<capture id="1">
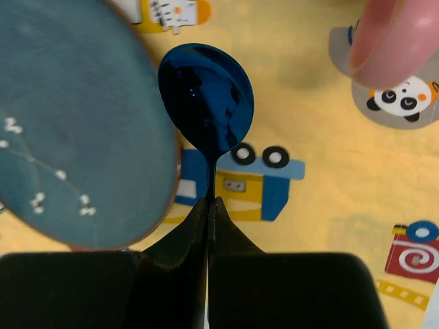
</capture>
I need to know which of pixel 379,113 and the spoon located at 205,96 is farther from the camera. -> pixel 379,113
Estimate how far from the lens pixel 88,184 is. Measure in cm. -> about 23.1 cm
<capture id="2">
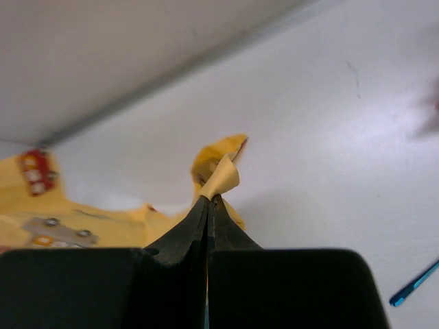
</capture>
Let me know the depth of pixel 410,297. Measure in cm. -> about 35.6 cm
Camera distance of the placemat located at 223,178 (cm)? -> about 15.5 cm
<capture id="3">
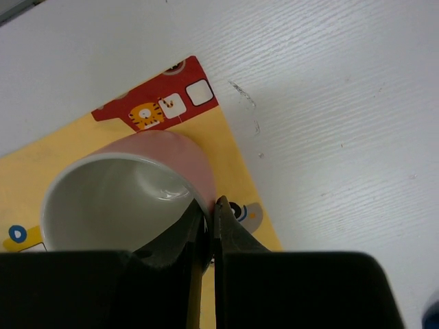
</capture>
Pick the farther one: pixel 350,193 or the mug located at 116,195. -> pixel 350,193
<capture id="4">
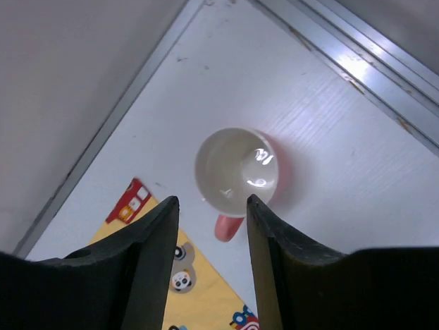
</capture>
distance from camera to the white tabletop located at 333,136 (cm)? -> about 30.7 cm
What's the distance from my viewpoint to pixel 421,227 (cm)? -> about 27.4 cm
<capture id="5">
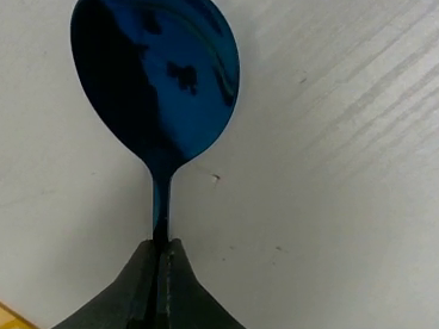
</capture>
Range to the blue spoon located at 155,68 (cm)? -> about 12.1 cm
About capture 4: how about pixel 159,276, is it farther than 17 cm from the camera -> no
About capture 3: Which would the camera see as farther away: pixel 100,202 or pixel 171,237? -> pixel 100,202
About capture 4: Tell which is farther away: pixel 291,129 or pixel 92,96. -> pixel 92,96
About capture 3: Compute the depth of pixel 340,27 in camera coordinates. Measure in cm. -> about 19.0 cm
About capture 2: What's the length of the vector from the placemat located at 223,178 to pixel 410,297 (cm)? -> about 36.2 cm
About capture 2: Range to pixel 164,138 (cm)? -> about 59.3 cm
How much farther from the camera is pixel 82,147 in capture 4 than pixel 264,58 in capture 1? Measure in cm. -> 31.5 cm
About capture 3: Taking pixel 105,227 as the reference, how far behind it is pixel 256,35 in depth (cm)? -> about 3.0 cm
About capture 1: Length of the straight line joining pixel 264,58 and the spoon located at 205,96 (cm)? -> about 6.4 cm
